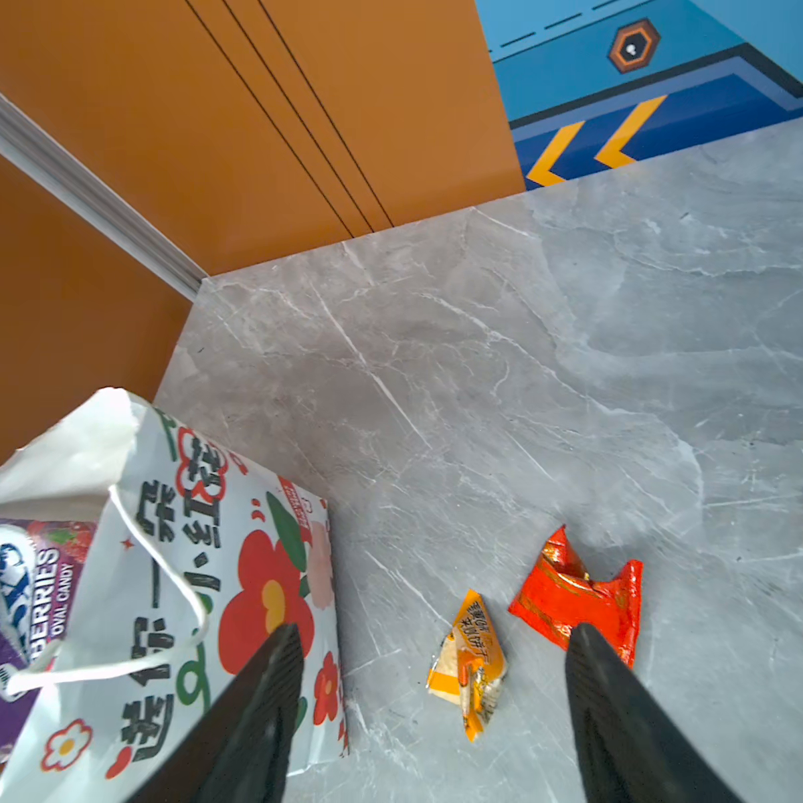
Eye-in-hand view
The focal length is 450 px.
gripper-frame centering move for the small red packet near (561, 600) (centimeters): 10 to the right; 19 down
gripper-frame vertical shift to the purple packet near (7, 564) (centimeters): 12 down
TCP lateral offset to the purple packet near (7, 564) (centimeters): 24 to the left
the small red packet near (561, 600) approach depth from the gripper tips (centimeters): 16
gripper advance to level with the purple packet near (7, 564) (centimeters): 13
